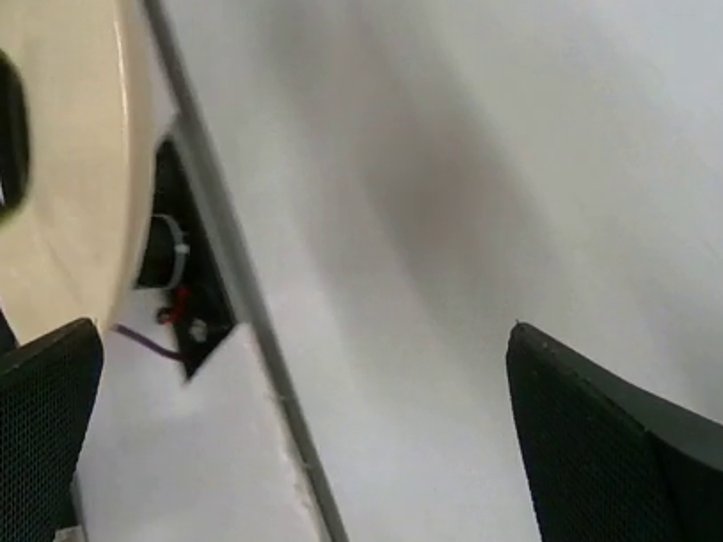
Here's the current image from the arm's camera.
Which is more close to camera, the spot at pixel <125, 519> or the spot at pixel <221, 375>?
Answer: The spot at pixel <221, 375>
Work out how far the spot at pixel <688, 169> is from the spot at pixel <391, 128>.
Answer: 175 millimetres
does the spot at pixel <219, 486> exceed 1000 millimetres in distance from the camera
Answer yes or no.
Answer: No
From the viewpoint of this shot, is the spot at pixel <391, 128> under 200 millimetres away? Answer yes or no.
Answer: No
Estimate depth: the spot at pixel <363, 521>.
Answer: 442 millimetres
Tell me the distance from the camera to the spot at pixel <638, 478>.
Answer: 87 millimetres
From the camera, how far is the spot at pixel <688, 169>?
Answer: 279 millimetres
